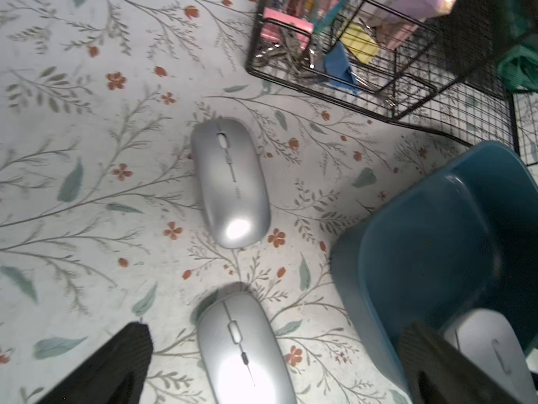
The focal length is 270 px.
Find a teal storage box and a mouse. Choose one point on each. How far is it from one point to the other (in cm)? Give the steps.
Teal storage box: at (464, 245), depth: about 31.5 cm
Mouse: at (244, 363), depth: about 20.0 cm
Offset across the image: about 25.4 cm
Depth offset = 31.5 - 20.0 = 11.5 cm
Distance = sqrt(offset across the image^2 + depth offset^2) = sqrt(25.4^2 + 11.5^2) = 27.9 cm
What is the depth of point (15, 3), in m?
0.227
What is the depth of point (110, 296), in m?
0.203
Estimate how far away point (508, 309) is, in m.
0.271
